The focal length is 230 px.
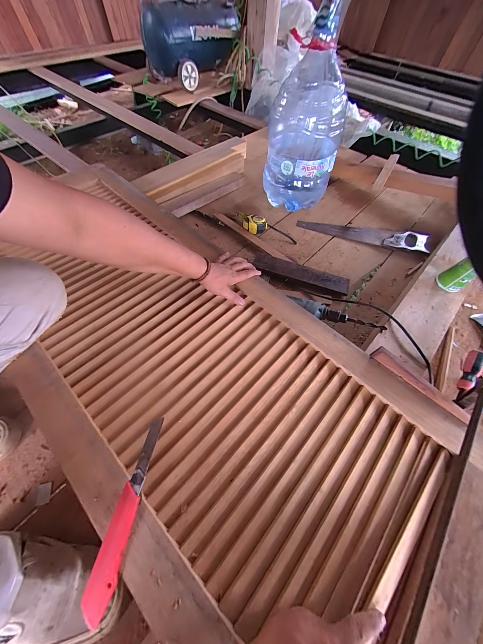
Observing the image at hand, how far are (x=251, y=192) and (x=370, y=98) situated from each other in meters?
1.668

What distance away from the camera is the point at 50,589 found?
0.362m

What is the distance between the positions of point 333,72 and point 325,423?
2.960 feet

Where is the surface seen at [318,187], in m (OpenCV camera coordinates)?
(0.286, -0.497, 0.818)

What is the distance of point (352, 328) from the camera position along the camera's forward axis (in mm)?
636

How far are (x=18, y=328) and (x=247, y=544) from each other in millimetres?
456

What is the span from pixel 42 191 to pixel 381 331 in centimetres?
63.6

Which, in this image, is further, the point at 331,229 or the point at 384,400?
the point at 331,229

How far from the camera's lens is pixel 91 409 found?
414 mm

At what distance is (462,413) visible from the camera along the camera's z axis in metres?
0.403

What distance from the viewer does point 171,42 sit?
1.292m

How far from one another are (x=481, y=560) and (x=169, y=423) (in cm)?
48.2

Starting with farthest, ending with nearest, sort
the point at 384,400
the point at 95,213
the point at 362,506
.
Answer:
1. the point at 384,400
2. the point at 362,506
3. the point at 95,213

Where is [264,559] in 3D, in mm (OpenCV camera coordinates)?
(32, 319, 323)

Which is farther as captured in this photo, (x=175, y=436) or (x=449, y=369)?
(x=449, y=369)

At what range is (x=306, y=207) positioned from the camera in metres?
0.886

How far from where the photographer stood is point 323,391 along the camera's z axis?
1.440ft

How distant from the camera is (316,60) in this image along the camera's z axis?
0.590 meters

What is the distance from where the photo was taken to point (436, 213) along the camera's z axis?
907 mm

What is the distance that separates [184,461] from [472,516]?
1.430ft

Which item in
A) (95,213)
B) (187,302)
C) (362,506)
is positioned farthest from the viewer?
(187,302)

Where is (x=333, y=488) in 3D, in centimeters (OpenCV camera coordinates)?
(14.5, 25.9, 36.8)

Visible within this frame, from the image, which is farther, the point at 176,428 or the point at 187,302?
the point at 187,302
